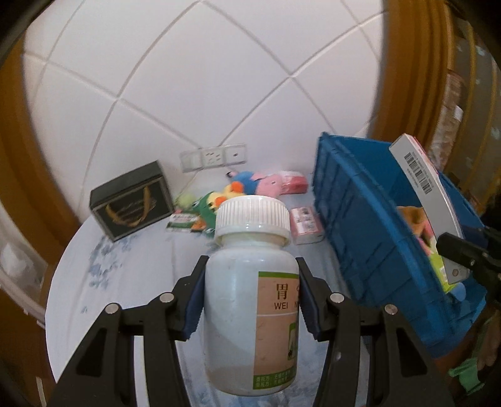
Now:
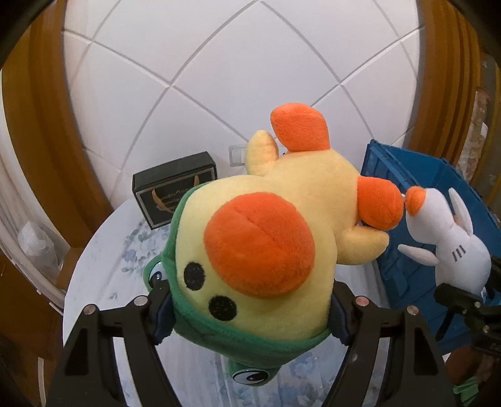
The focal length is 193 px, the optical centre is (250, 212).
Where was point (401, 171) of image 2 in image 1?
[352, 164]
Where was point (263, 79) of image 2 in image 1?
[208, 81]
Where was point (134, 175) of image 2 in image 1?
[91, 191]
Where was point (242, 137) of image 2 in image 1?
[192, 143]
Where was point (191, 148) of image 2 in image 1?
[143, 159]
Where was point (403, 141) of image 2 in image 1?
[367, 130]
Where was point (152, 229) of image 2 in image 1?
[113, 241]
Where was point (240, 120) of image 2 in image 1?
[187, 126]
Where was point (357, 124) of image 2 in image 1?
[313, 117]
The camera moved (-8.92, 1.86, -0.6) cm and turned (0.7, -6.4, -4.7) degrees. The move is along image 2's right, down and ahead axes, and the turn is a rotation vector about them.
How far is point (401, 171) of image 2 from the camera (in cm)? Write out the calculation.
Match in image 1: (352, 164)
Lens distortion: too large to triangulate
Estimated depth ~ 34.7 cm
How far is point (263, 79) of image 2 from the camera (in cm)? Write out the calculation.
Match in image 1: (208, 81)
Lens distortion: too large to triangulate
Estimated depth ~ 53.0 cm
